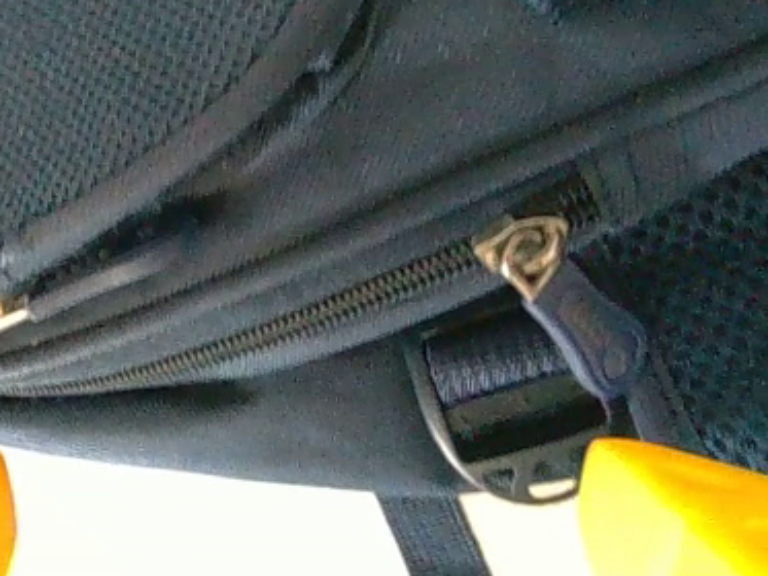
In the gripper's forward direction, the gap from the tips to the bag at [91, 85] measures 4.6 centimetres.
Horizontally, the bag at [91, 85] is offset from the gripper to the left.
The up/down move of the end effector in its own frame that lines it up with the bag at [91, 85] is 3.3 centimetres up.
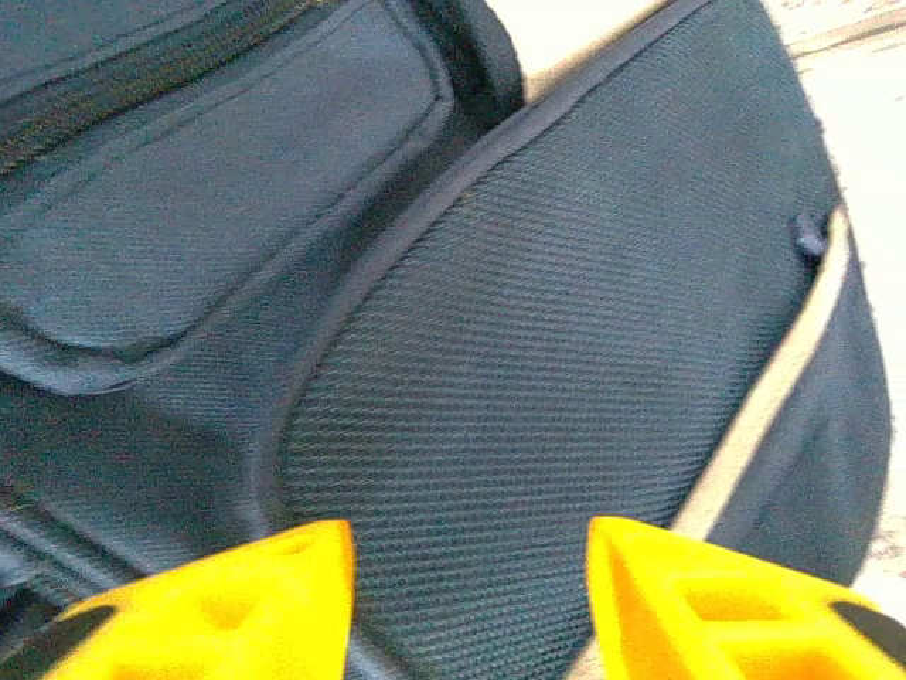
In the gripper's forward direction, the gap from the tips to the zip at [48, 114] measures 2.9 centimetres.
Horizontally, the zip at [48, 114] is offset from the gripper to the left.
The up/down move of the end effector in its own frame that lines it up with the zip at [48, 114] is 6.6 centimetres up.
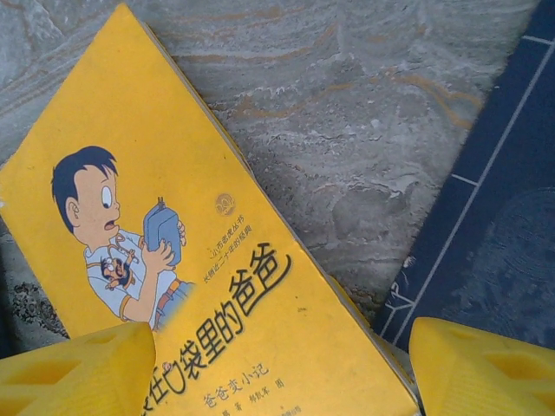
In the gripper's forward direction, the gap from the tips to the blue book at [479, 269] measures 2.9 centimetres.
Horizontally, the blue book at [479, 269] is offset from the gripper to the right.
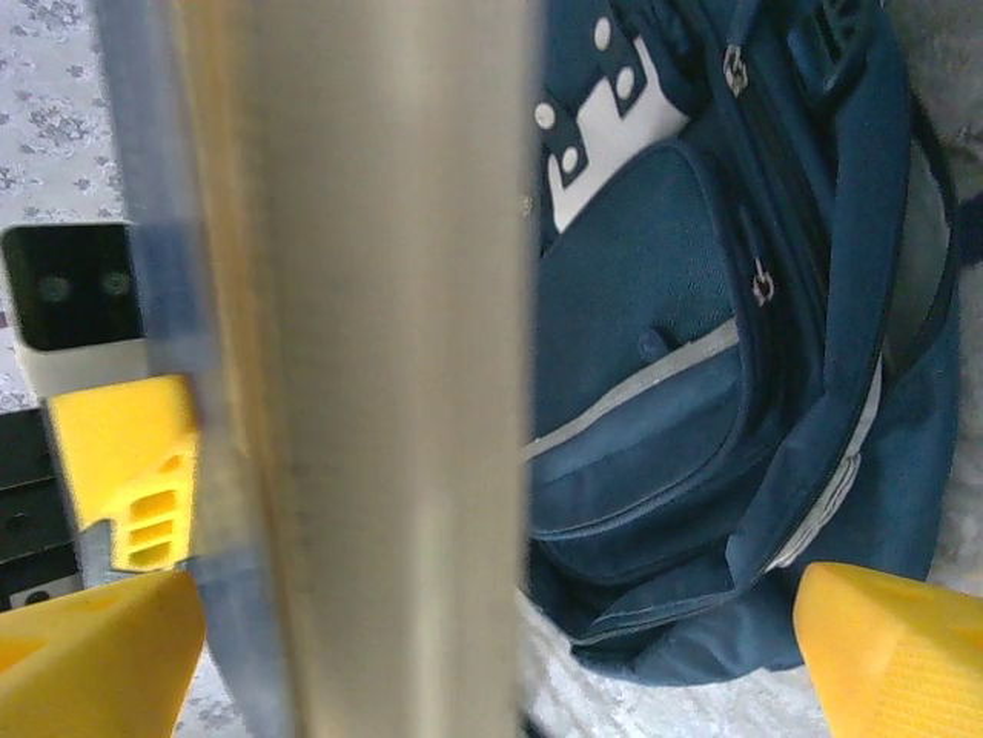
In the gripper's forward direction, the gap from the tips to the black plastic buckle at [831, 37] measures 15.7 centimetres.
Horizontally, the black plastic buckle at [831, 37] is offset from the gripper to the right.
